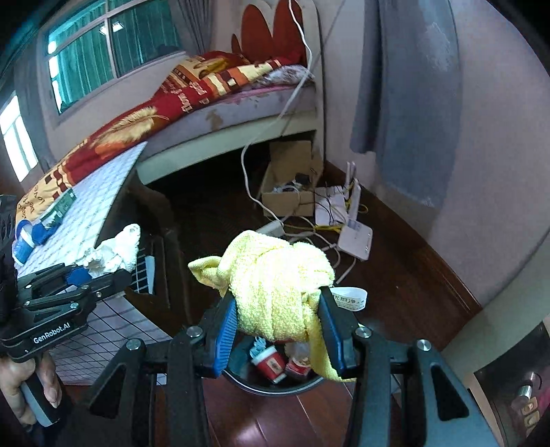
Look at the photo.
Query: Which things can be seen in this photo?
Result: A yellow towel, grippers, a round container of items, a bed with a red and gold blanket, a cardboard box, white cables, curtains and a window.
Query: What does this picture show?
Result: Robotic grippers are at work in a bedroom, with one pair of jaws holding a yellow towel over a round container on a dark wooden floor.
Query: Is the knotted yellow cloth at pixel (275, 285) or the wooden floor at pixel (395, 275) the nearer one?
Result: The knotted yellow cloth
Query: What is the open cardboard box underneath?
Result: The raised bed
